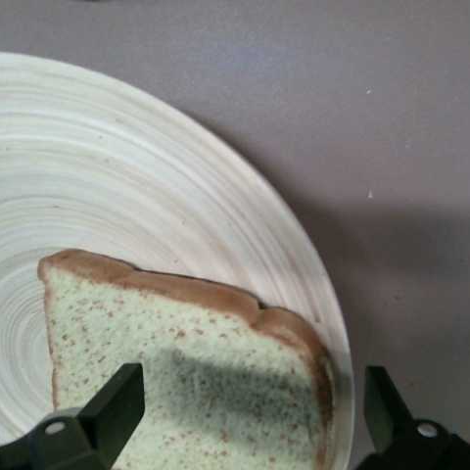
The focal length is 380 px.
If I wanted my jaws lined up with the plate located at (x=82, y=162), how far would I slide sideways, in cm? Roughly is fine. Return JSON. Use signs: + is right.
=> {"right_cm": -8}
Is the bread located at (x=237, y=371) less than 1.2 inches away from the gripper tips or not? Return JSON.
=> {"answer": true}
